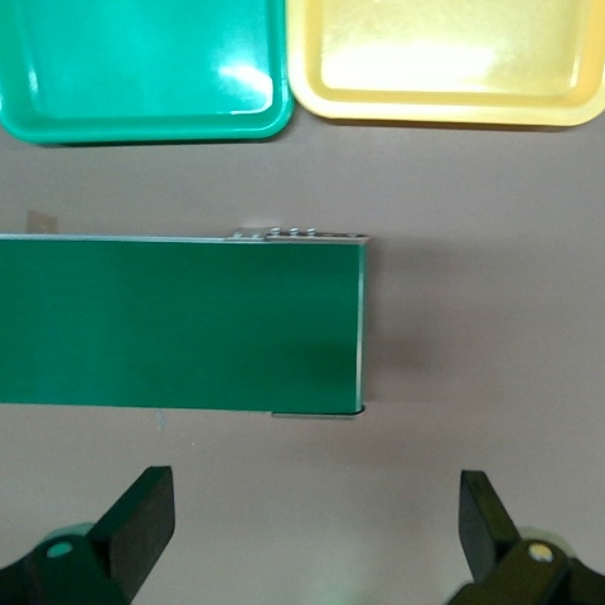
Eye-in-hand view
Robot: what's my move to the yellow tray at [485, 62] in my own frame, on all axes? Roughly is fine. -> 12 centimeters to the right, 23 centimeters up and 27 centimeters forward.
